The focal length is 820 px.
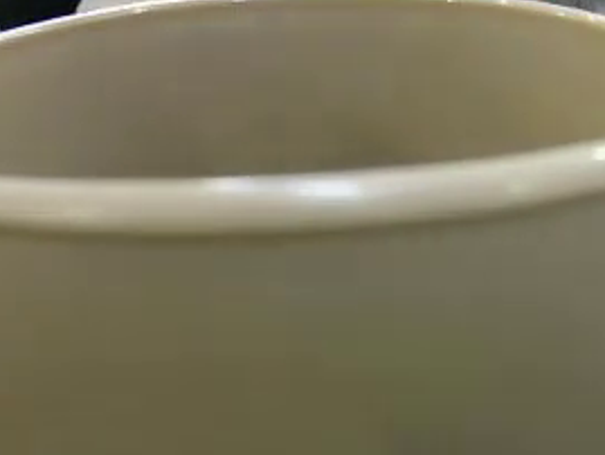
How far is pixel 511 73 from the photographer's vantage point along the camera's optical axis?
103 mm

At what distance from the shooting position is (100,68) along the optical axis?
107mm

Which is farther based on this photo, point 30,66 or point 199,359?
point 30,66

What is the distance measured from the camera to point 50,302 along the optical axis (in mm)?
48

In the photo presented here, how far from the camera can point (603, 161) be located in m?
0.05

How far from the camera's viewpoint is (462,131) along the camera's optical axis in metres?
0.11

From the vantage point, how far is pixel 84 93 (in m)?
0.11

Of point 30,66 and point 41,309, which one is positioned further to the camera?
point 30,66

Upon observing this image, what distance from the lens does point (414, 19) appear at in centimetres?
11.0

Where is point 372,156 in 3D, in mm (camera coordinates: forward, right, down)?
(116, 10, -10)

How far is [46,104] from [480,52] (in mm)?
57

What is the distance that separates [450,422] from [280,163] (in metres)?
0.07

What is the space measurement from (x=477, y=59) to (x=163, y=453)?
0.07 metres

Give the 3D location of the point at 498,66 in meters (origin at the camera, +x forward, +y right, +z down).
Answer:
(0.104, 0.026, -0.021)

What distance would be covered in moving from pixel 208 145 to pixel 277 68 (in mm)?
15

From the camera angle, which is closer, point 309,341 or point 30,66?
point 309,341

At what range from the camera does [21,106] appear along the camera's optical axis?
9.9 centimetres

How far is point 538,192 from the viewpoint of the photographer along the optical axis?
0.151ft

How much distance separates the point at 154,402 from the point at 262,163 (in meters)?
0.07

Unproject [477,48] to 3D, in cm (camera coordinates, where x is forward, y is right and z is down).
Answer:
(10.6, 2.3, -2.4)
